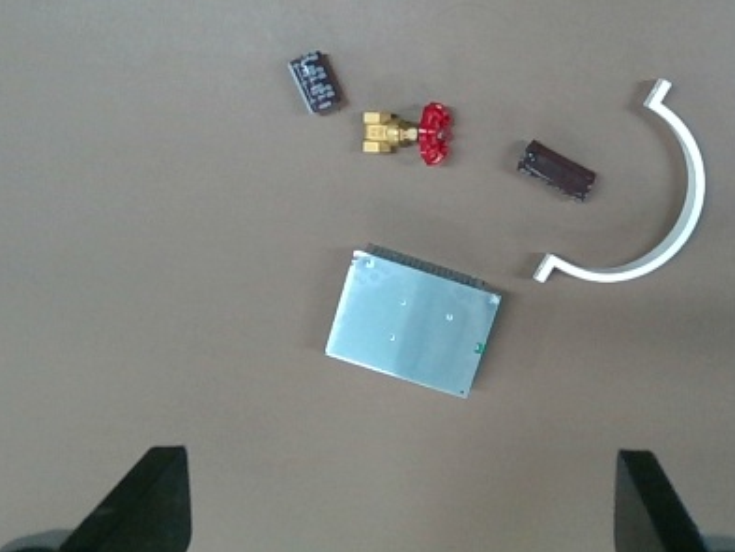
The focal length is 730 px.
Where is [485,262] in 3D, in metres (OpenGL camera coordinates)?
(0.106, 0.012, -0.642)

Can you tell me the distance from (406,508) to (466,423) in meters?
0.104

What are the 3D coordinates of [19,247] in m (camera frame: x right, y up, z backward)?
(-0.319, 0.028, -0.706)

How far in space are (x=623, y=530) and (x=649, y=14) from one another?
21.15 inches

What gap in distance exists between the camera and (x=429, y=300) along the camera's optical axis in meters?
0.619

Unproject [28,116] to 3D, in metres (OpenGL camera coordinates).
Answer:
(-0.302, 0.144, -0.674)

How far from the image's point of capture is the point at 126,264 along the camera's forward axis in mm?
695

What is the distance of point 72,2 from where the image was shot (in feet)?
2.106

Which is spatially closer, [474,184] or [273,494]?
[474,184]

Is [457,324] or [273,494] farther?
[273,494]

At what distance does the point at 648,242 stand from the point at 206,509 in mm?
492

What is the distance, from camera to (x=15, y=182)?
2.267ft

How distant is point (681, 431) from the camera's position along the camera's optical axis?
65.1 centimetres

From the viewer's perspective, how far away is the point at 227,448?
2.379ft

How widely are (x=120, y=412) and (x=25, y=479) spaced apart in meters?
0.126

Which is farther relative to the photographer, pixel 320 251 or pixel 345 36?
pixel 320 251

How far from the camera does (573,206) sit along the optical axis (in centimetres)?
61.7

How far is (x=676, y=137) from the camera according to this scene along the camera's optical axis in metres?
0.589

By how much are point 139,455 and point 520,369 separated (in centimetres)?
37.7

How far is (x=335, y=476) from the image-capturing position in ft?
2.346

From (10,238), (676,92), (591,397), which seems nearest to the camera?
(676,92)

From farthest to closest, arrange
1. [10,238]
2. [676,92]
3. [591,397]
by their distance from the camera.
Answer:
[10,238] > [591,397] > [676,92]

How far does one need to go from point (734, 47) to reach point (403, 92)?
28.2cm
